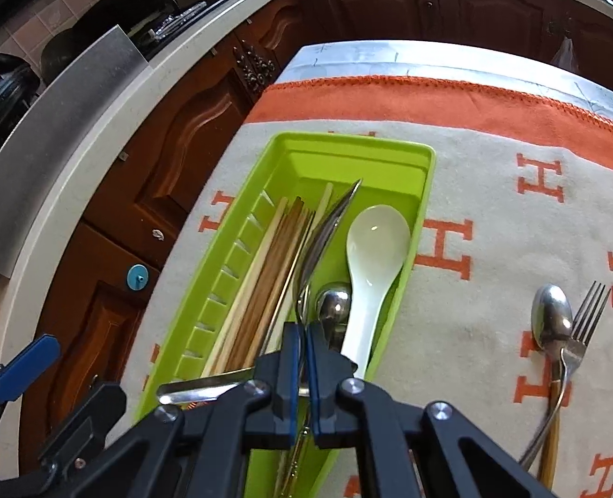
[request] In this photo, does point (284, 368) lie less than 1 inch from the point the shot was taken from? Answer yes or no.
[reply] no
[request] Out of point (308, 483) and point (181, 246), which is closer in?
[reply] point (308, 483)
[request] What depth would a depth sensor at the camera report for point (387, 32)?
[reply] about 24.8 inches
